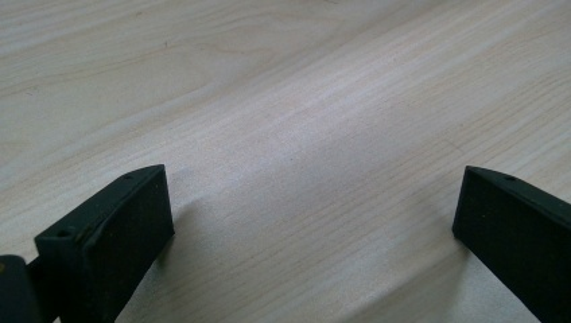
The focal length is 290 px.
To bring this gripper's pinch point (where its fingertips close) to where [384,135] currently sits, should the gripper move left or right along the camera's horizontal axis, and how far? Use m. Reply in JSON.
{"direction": "right", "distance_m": 0.029}

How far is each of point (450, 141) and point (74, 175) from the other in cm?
14.4

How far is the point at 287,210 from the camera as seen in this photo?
0.335ft

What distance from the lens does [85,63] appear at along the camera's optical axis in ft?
0.428

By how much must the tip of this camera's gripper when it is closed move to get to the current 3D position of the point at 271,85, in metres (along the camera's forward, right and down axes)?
(0.012, -0.016, -0.040)

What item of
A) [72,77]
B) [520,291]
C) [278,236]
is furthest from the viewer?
[72,77]

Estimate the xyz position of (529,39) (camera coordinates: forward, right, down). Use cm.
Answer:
(13.7, 11.5, -5.8)

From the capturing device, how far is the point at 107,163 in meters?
0.110

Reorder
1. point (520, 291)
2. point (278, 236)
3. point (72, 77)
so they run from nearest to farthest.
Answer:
point (520, 291) < point (278, 236) < point (72, 77)

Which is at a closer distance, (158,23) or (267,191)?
(267,191)

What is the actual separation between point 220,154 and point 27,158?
74 mm

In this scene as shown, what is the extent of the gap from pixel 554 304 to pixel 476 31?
0.414ft

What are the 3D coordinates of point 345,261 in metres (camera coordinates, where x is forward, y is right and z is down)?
(0.095, 0.019, 0.033)

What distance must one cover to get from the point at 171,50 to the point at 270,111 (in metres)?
0.057

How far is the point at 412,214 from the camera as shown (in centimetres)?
10.2

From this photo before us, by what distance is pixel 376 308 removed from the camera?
0.089 metres

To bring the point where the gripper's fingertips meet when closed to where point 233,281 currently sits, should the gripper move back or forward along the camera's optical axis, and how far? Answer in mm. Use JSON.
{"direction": "back", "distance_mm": 21}

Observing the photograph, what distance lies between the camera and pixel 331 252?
96mm

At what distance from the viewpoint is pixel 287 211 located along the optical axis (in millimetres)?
102

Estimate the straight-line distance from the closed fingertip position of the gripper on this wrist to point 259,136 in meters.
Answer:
0.026

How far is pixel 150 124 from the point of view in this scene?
0.117m

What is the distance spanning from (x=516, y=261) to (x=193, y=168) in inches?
3.94

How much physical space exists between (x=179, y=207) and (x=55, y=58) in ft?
0.318

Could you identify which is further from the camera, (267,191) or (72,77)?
(72,77)

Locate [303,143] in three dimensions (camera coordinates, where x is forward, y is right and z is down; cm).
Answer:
(11.3, 0.7, -0.7)

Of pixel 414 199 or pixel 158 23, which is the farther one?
pixel 158 23

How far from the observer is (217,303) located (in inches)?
3.55
